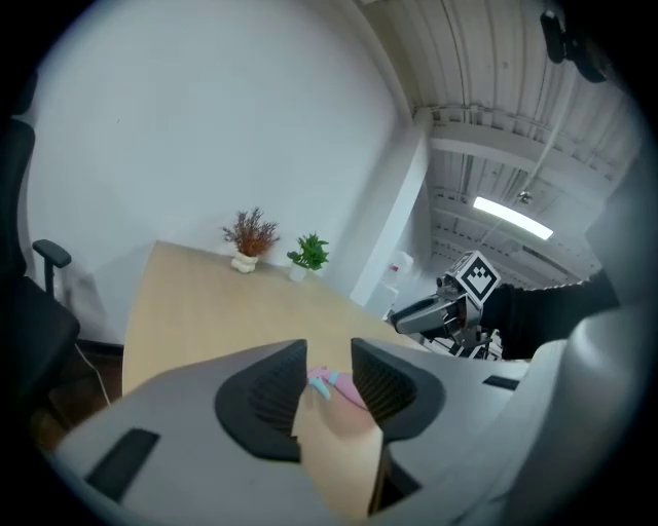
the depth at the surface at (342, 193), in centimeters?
roughly 182.7 cm
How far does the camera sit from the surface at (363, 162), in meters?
roughly 1.864 m
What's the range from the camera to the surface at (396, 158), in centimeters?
roughly 215.5 cm
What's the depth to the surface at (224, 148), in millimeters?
roughly 821 mm
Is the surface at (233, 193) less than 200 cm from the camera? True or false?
true
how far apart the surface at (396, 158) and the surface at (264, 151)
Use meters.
roughly 2.125 m
